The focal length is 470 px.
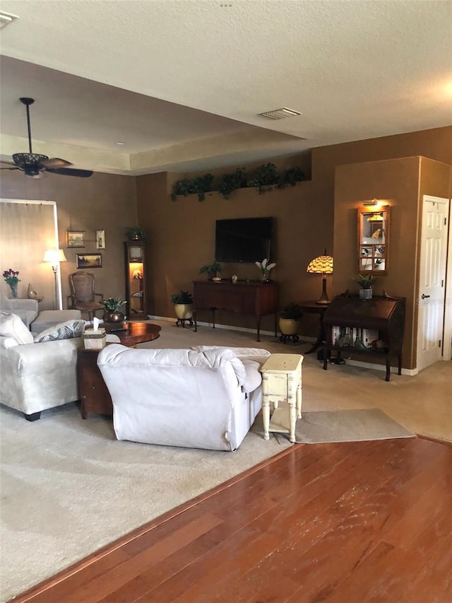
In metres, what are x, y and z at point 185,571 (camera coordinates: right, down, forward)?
(-0.20, 1.30, 2.28)

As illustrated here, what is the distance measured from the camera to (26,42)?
10.0 ft

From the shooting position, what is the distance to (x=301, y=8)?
2.68 meters

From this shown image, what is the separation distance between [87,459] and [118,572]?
128 centimetres

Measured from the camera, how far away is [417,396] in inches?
185

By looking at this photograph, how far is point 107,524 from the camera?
267cm

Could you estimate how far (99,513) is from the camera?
278 cm

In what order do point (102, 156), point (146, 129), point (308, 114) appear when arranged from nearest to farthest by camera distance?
point (308, 114) < point (146, 129) < point (102, 156)

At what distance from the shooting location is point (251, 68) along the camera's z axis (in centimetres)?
355

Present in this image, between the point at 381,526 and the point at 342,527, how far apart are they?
21cm

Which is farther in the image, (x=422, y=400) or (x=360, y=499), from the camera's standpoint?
(x=422, y=400)

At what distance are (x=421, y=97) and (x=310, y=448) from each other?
3308 millimetres

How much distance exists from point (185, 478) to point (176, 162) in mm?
6077

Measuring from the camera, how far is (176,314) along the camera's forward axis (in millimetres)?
8852

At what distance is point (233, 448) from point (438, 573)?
5.17 ft

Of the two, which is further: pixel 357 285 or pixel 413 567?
pixel 357 285

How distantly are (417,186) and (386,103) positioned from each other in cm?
102

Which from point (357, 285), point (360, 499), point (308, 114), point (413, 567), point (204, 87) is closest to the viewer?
point (413, 567)

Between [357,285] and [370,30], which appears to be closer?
[370,30]

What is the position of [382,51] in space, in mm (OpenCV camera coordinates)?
(1089, -1740, 3299)

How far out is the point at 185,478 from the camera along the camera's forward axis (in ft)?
10.3

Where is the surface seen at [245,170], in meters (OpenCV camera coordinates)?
(0.33, -2.22, 8.00)

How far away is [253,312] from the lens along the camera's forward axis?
7.33 metres
